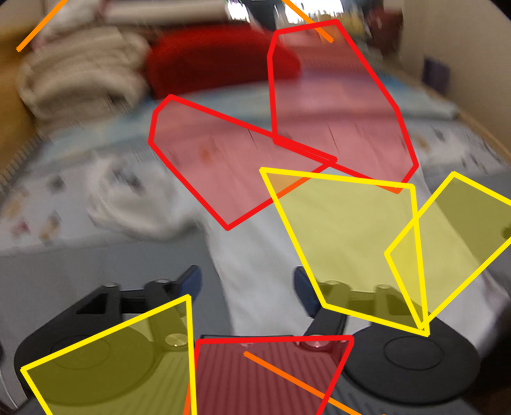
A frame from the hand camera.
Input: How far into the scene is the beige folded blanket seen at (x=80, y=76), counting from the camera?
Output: 59.9cm
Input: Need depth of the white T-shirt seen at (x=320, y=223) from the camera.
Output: 36.6cm
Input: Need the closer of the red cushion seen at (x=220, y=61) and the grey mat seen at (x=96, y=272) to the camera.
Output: the grey mat
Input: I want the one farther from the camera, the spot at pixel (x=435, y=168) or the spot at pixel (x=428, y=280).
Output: the spot at pixel (x=435, y=168)
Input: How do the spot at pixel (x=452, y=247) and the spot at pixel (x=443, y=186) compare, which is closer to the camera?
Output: the spot at pixel (x=452, y=247)
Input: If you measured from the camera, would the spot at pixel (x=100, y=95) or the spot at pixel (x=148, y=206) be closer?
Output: the spot at pixel (x=148, y=206)
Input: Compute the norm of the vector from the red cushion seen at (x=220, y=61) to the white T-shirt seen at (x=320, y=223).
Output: 68.4cm
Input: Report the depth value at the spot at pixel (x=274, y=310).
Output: 27.4cm
